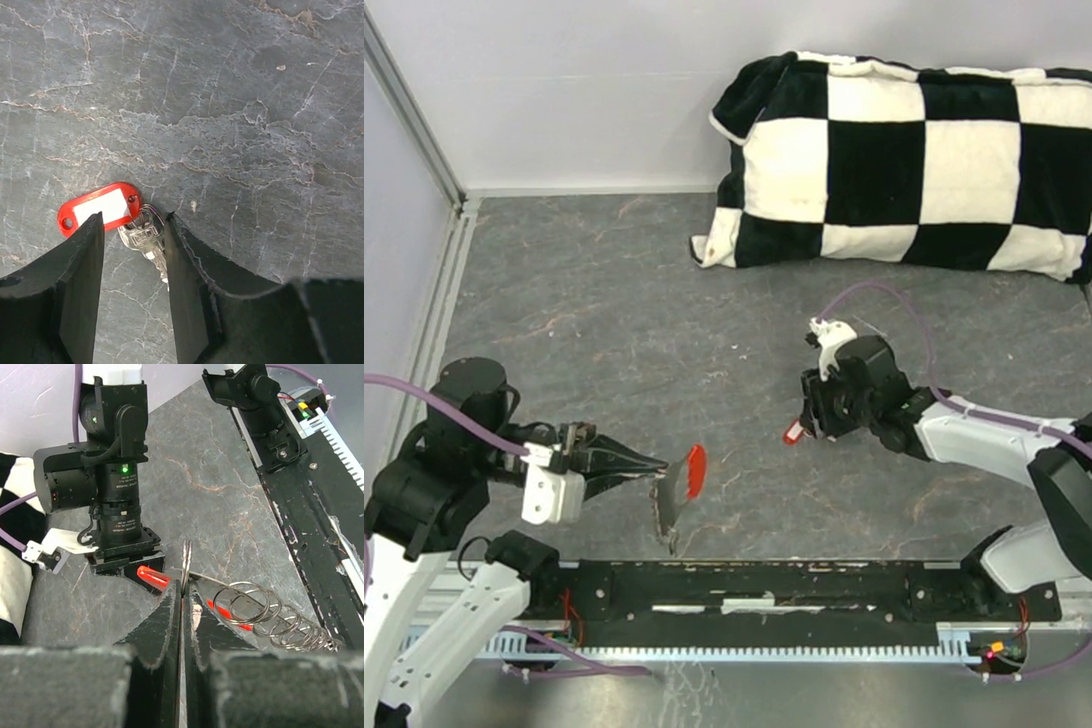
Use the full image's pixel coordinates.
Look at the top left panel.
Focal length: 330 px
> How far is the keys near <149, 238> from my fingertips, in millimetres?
24 mm
